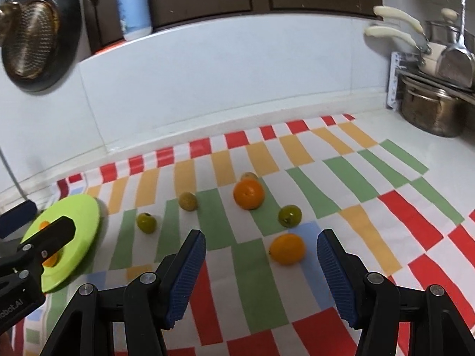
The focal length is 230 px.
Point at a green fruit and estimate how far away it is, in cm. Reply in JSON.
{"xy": [289, 215], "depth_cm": 25.9}
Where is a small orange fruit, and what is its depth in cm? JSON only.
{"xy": [287, 249], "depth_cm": 21.8}
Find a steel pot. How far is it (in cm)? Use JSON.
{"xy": [428, 107], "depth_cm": 40.5}
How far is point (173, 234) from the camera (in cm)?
27.5
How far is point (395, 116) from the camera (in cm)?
51.7
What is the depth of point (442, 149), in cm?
37.6
